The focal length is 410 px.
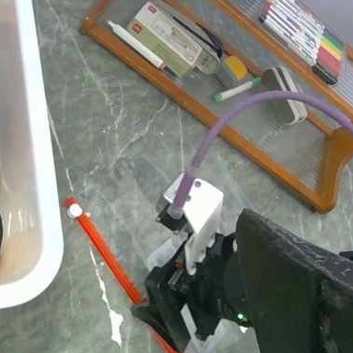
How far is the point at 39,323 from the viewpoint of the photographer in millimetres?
410

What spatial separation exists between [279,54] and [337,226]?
34.4 cm

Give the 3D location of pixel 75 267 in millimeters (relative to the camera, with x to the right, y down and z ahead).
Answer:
(-116, 103, 453)

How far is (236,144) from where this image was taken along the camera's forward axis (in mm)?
646

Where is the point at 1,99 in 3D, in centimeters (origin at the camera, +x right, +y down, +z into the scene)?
(-18.3, -8.0, 40.2)

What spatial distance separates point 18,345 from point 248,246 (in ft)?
1.146

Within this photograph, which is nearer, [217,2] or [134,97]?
[217,2]

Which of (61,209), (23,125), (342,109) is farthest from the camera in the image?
(342,109)

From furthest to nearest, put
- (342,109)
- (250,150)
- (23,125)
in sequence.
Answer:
1. (250,150)
2. (342,109)
3. (23,125)

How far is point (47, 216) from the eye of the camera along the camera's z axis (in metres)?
0.305

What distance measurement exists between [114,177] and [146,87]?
0.545ft

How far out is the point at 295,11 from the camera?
592mm

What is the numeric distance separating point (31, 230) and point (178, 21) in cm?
43.7

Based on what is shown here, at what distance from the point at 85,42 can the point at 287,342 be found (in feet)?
1.825

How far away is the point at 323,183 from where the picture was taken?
73.7 cm

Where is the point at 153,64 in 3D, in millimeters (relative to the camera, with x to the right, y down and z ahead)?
(-37, -169, 607)

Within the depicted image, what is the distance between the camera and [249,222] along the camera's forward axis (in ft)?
0.428

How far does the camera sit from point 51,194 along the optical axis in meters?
0.313

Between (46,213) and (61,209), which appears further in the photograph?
(61,209)

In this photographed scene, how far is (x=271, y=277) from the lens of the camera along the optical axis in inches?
4.32

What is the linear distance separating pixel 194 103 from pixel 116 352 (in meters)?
0.366

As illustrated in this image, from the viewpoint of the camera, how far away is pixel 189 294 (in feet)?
1.206
